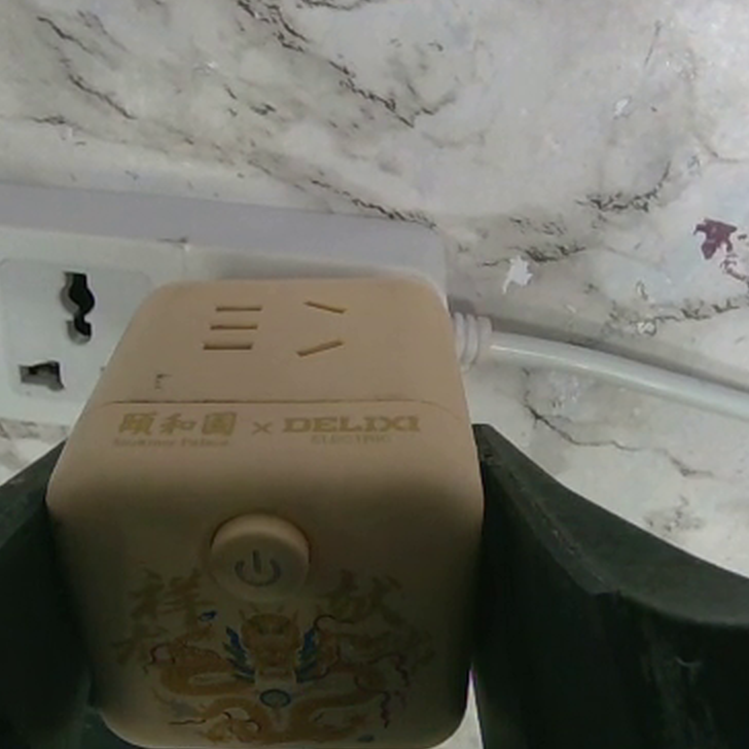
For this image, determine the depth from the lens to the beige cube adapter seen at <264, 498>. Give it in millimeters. 101
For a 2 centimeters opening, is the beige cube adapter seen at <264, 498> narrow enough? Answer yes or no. no
